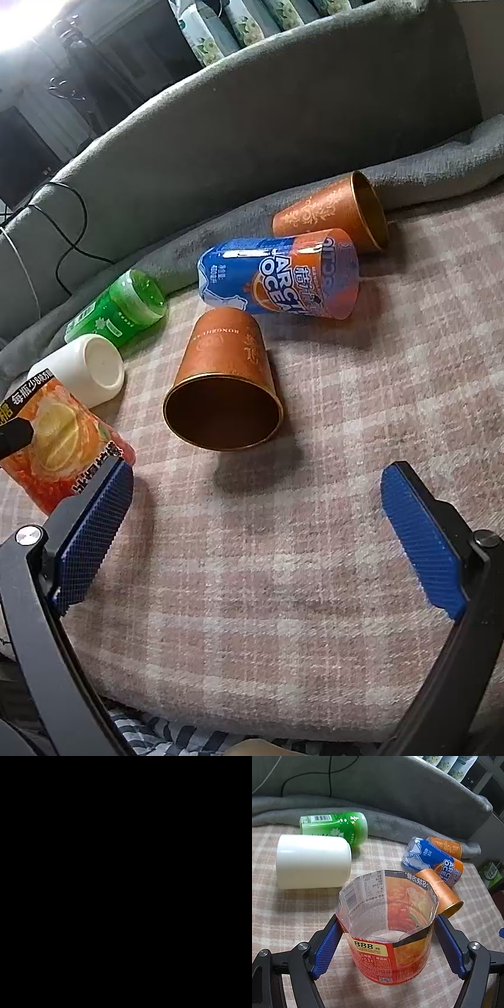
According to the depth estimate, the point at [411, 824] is 32.8 cm from the camera.
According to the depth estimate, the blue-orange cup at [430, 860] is 26.7 cm from the camera.
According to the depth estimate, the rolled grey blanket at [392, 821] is 31.1 cm from the camera.
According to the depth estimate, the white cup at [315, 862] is 16.2 cm from the camera.
